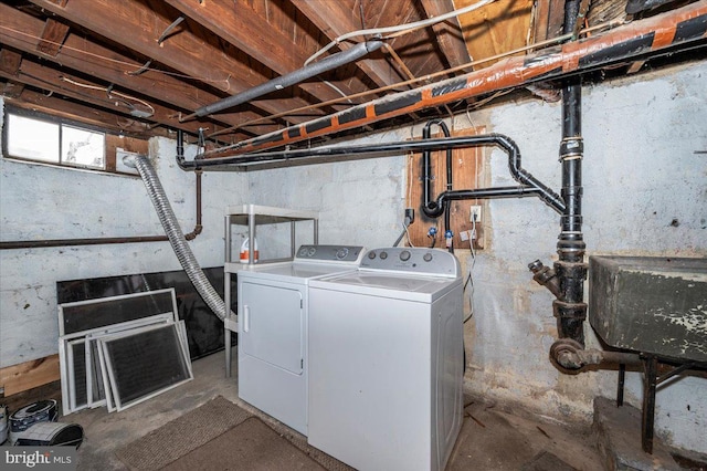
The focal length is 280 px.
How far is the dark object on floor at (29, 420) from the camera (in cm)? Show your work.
Edge pixels: (9, 428), (57, 404)
Real size ≈ 32.6 cm
Size in the image = √((57 - 9)² + (428 - 404)²) = 54 px
Distance from the camera = focal length × real size / size in the image = 280 × 32.6 / 54 = 169.0 cm
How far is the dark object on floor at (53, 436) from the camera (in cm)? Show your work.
Edge pixels: (16, 435), (84, 437)
Real size ≈ 37.6 cm
Size in the image = √((84 - 16)² + (437 - 435)²) = 68 px
Distance from the camera = focal length × real size / size in the image = 280 × 37.6 / 68 = 154.8 cm
